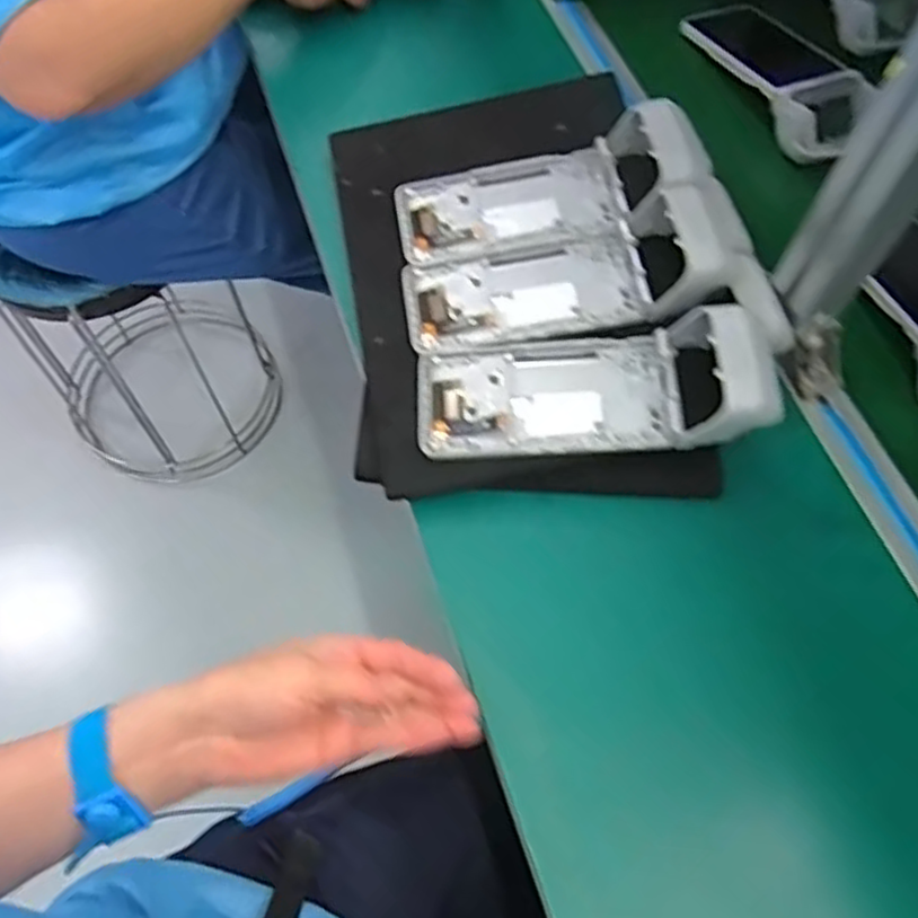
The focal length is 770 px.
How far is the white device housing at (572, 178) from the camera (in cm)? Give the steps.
Endpoints: (402, 241), (699, 137)
Actual size ≈ 23.7 cm
Size in pixels = √((699 - 402)² + (241 - 137)²) = 315 px
Distance from the camera = focal length · actual size / size in pixels = 770 · 23.7 / 315 = 57.9 cm
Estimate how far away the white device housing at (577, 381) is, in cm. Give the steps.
Endpoints: (417, 430), (776, 363)
Actual size ≈ 24.7 cm
Size in pixels = √((776 - 417)² + (430 - 363)²) = 365 px
Distance from the camera = focal length · actual size / size in pixels = 770 · 24.7 / 365 = 52.1 cm
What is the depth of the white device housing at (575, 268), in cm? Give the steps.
Endpoints: (409, 333), (725, 240)
Actual size ≈ 23.8 cm
Size in pixels = √((725 - 409)² + (333 - 240)²) = 329 px
Distance from the camera = focal length · actual size / size in pixels = 770 · 23.8 / 329 = 55.7 cm
